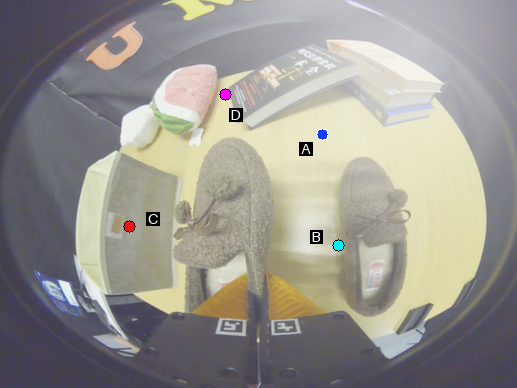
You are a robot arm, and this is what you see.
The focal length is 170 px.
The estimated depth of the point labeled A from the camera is 29 centimeters.
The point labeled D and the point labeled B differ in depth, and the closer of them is the point labeled B.
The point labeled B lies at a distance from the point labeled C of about 33 centimeters.
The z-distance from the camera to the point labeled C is 22 centimeters.
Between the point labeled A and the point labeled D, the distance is 33 centimeters.
